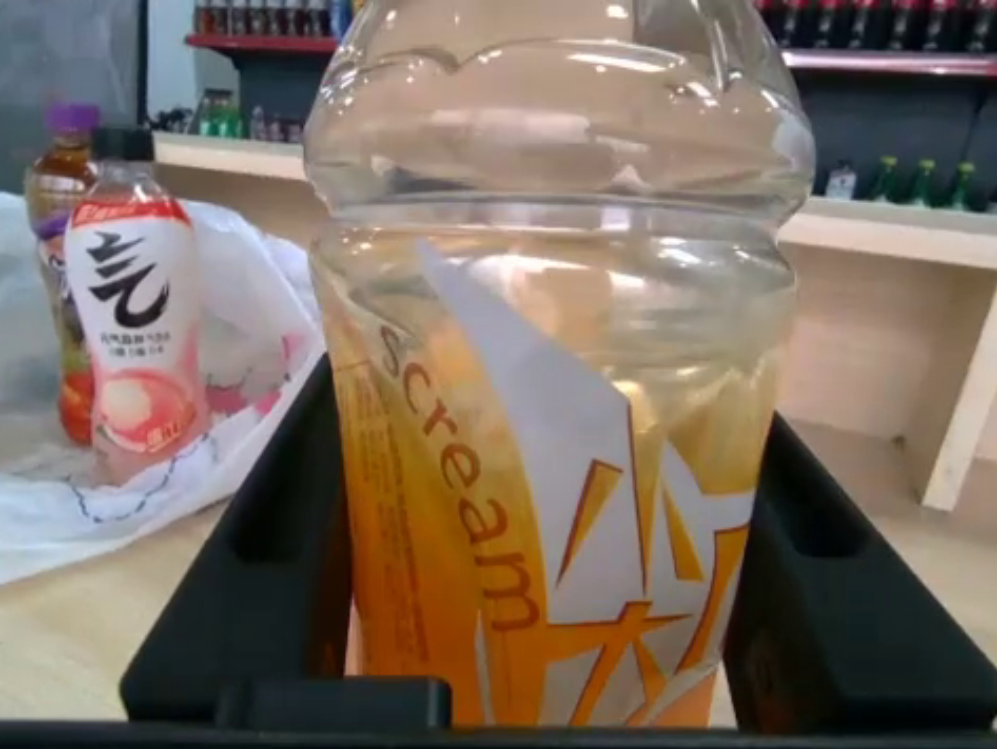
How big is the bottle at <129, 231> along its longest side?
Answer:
18.4 cm
